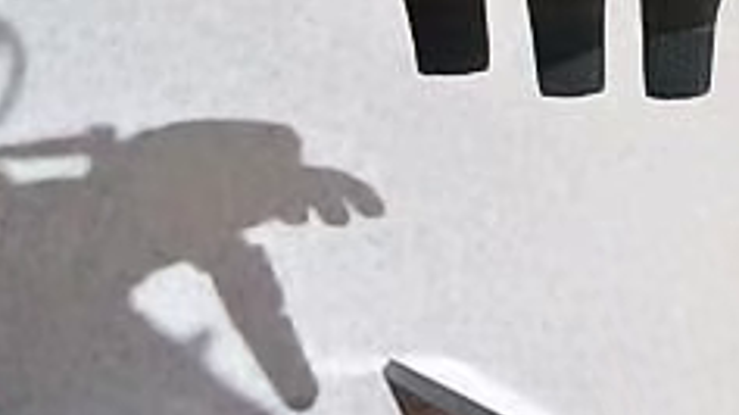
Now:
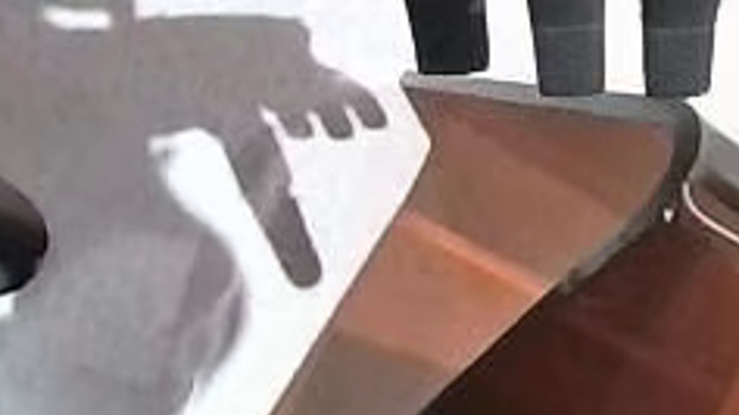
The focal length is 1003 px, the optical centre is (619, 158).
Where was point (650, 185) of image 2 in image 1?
out of view
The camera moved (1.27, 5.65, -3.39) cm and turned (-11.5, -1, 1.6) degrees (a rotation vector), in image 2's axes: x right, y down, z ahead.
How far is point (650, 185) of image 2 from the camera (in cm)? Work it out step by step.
Same point in image 1: out of view, so can't triangulate
Depth ≈ 29.3 cm
